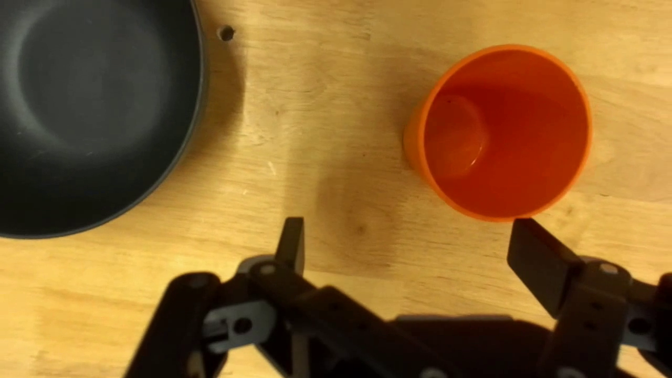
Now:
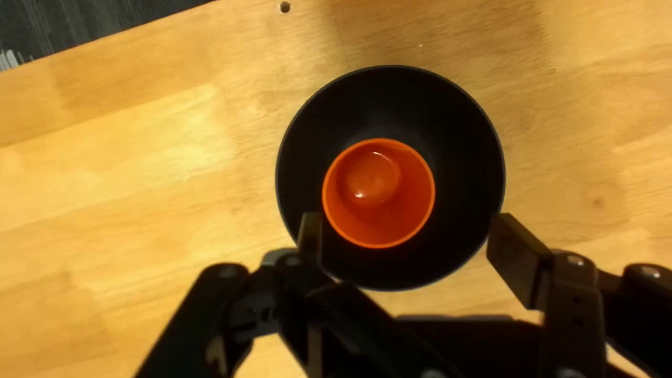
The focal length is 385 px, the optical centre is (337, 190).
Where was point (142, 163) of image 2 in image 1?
out of view
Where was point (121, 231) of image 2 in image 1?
out of view
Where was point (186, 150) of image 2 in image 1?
out of view
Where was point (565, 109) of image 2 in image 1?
[364, 93]
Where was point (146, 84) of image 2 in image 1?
out of view
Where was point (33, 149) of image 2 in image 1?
out of view
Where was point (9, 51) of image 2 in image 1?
out of view
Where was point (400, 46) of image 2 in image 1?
out of view
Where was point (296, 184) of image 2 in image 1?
out of view
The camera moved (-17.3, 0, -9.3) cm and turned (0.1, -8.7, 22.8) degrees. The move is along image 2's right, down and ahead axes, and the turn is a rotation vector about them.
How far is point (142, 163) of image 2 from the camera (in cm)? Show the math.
Same point in image 1: out of view, so can't triangulate
Estimated depth ≈ 37.0 cm
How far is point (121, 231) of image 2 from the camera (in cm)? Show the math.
Same point in image 1: out of view, so can't triangulate
Estimated depth ≈ 38.2 cm
